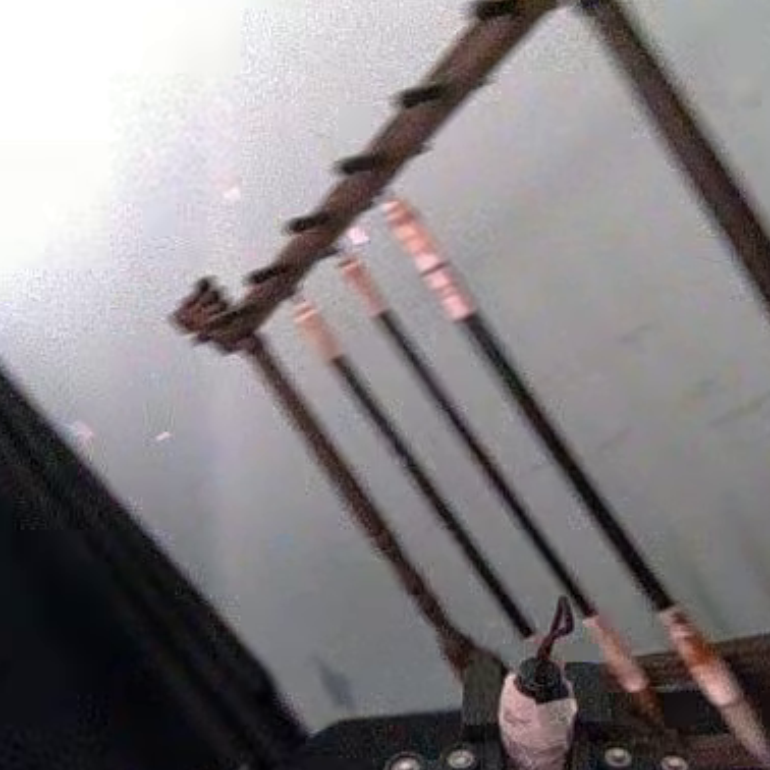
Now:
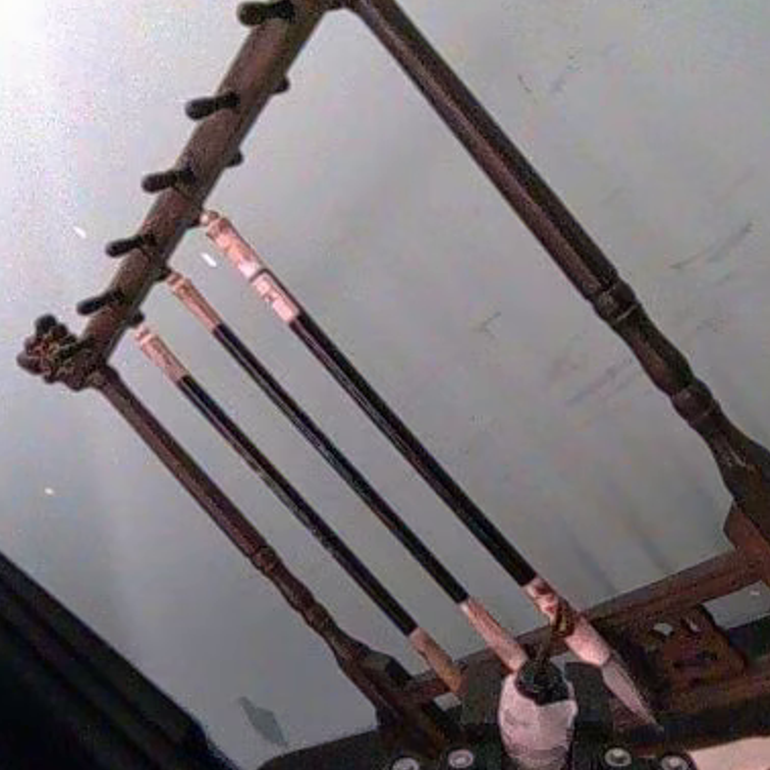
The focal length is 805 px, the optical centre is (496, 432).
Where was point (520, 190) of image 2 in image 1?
[733, 216]
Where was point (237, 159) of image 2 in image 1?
[428, 148]
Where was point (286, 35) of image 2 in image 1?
[509, 31]
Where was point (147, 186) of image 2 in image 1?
[337, 170]
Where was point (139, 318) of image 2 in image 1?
[298, 292]
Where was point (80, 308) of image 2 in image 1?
[247, 278]
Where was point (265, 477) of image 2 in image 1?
[403, 466]
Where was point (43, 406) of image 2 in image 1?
[172, 356]
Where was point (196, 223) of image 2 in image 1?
[373, 205]
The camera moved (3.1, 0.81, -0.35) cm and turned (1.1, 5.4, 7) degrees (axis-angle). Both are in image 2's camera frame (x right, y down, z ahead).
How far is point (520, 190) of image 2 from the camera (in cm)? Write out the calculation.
Match in image 1: (733, 216)
Lens distortion: small
Without the rotation = (733, 216) rotated by (-1.1, -5.4, -7) degrees = (626, 215)
Shift in x = 626 - 520 = 106 px
Pixels from centre = 626 - 496 = 130 px
Depth = (focal length * move right - pixels from centre * move ahead) / shift = (805 * 3.1 - 130 * (-0.35)) / 106 = (2495.5 - (-45.5)) / 106 = 2541 / 106 = 24.0 cm
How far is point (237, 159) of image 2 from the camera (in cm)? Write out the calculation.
Match in image 1: (428, 148)
Lens distortion: small
Without the rotation = (428, 148) rotated by (-1.1, -5.4, -7) degrees = (318, 176)
Shift in x = 318 - 237 = 81 px
Pixels from centre = 318 - 496 = -178 px
Depth = (focal length * move right - pixels from centre * move ahead) / shift = (805 * 3.1 - (-178) * (-0.35)) / 81 = (2495.5 - 62.3) / 81 = 2433.2 / 81 = 30.0 cm
